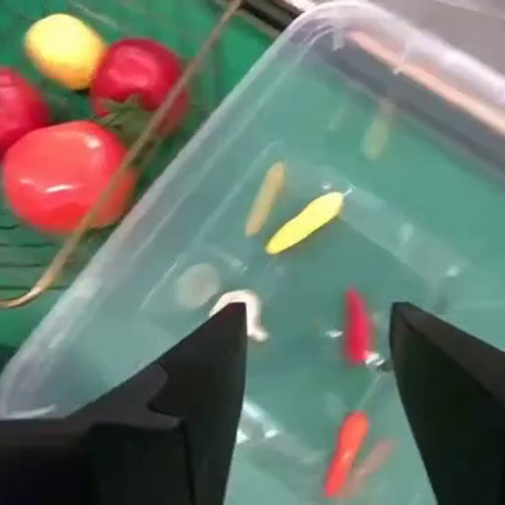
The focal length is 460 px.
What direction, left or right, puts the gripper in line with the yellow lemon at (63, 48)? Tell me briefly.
Left, no doubt.

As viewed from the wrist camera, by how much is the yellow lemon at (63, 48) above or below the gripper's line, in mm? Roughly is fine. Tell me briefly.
78 mm up relative to the gripper axis.

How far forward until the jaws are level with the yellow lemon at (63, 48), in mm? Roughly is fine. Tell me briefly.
Around 269 mm to go.

